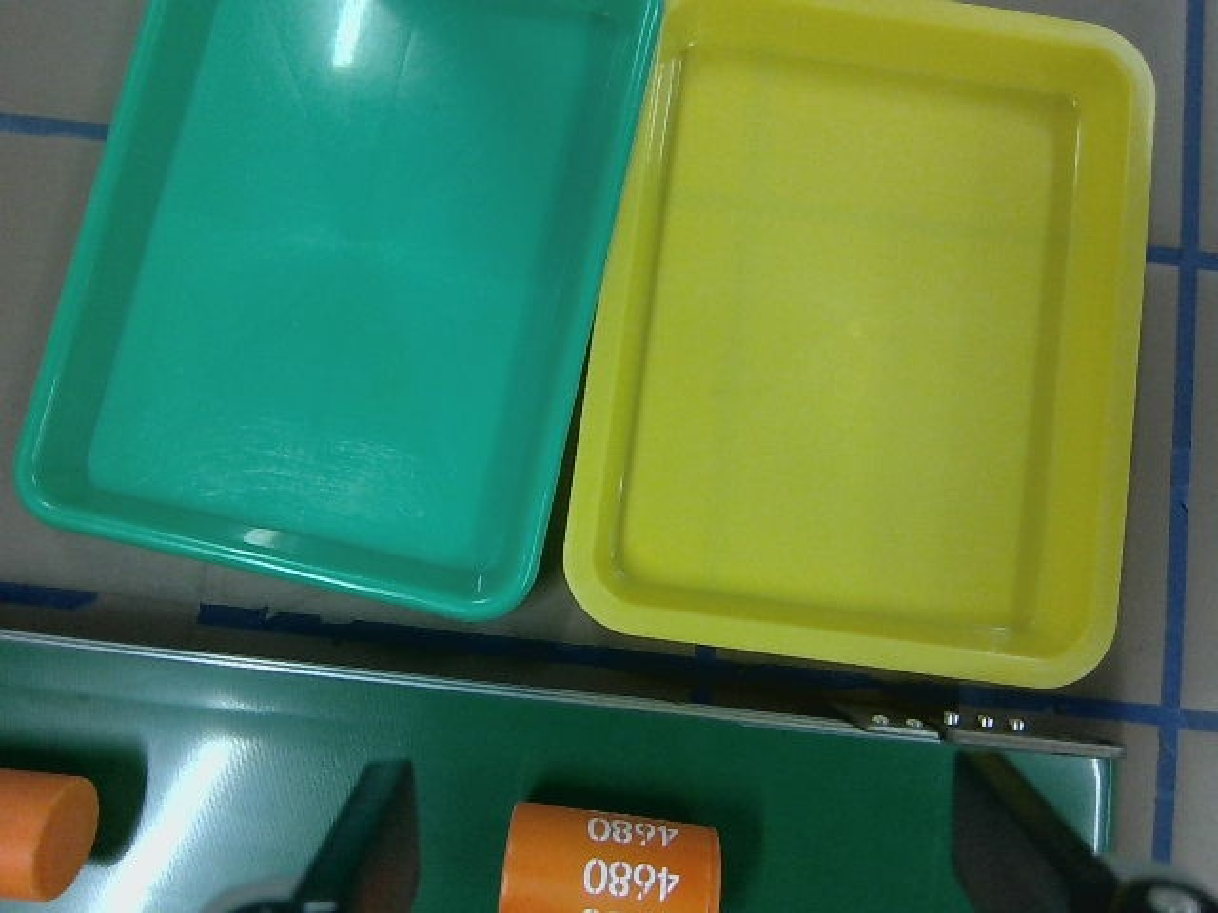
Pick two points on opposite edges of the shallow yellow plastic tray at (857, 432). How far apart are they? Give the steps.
Physical span ≈ 25.7 cm
Edges: (602, 296), (1135, 362)
Span in pixels = sqrt((1135 - 602)^2 + (362 - 296)^2) = 537 px
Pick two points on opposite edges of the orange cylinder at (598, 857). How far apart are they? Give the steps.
Physical span ≈ 8.2 cm
Edges: (507, 857), (720, 857)
Span in pixels = 720 - 507 = 213 px
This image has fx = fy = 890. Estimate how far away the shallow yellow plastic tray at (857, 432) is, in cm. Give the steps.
Depth = focal length * physical span / span in pixels = 890 * 25.7 / 537 = 42.6 cm
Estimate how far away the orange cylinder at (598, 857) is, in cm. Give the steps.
Depth = focal length * physical span / span in pixels = 890 * 8.2 / 213 = 34.3 cm
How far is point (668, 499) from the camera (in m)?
0.439
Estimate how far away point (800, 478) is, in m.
0.442
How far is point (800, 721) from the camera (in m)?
0.374
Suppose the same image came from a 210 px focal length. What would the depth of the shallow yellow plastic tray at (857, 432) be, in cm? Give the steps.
Depth = focal length * physical span / span in pixels = 210 * 25.7 / 537 = 10.1 cm
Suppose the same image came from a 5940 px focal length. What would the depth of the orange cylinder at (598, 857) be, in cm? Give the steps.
Depth = focal length * physical span / span in pixels = 5940 * 8.2 / 213 = 228.7 cm
